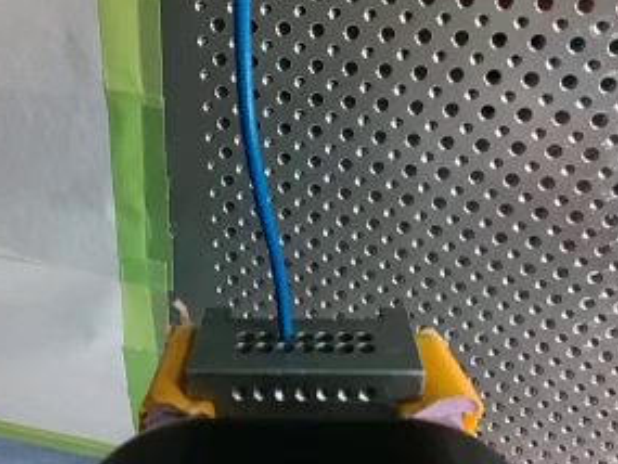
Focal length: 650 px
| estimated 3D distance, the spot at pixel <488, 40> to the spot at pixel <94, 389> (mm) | 434 |
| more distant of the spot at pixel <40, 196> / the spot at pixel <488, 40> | spot at pixel <40, 196> |
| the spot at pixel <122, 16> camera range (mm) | 401 |
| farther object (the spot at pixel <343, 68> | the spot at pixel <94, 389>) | spot at pixel <94, 389> |
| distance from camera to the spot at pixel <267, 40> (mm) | 389 |
